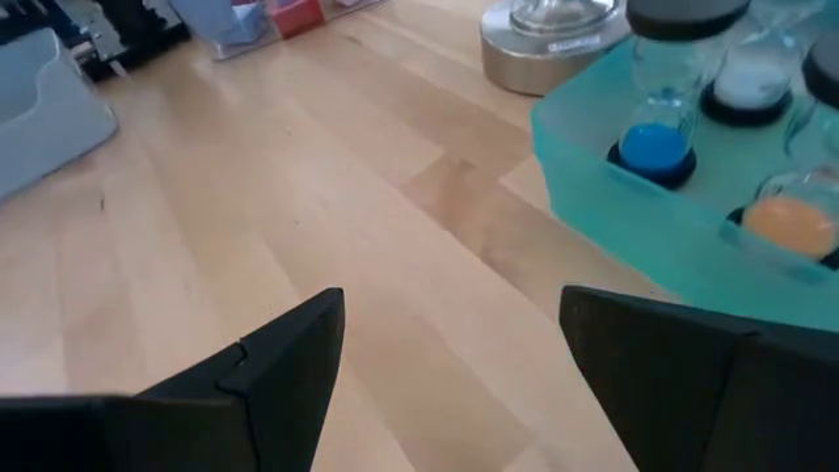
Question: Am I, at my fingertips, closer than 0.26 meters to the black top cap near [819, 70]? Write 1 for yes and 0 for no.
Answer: 1

